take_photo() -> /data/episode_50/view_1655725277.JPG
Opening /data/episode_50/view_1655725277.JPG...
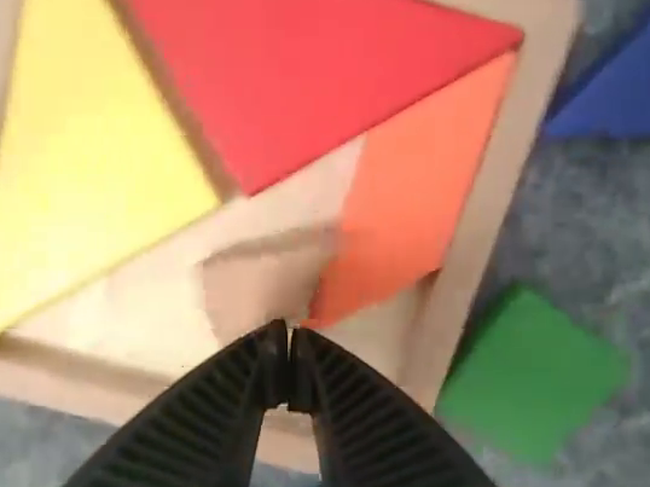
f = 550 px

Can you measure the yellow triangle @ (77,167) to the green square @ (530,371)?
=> roughly 11.8 centimeters
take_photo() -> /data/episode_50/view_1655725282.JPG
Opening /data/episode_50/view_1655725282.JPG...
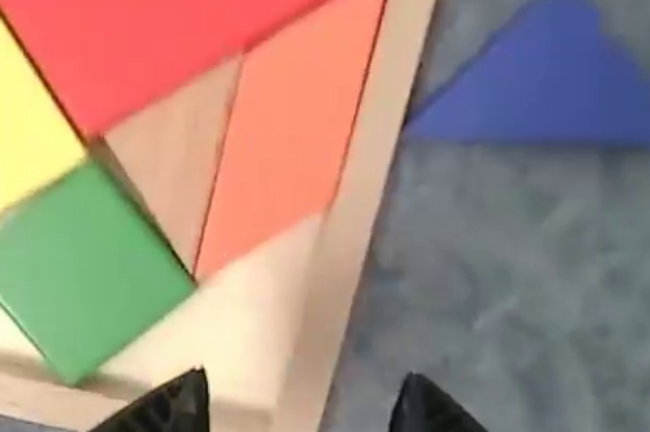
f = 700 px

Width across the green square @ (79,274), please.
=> roughly 3.7 centimeters
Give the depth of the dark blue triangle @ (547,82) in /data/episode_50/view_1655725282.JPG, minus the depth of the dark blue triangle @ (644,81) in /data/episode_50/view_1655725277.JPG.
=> 2.9 centimeters
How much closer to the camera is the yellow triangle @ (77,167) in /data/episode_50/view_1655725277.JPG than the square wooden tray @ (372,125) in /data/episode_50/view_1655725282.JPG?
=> 2.5 centimeters
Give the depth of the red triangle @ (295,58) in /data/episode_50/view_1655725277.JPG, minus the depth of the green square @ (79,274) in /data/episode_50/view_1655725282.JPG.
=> -3.2 centimeters
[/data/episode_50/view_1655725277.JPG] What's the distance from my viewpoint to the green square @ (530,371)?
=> roughly 13.5 centimeters
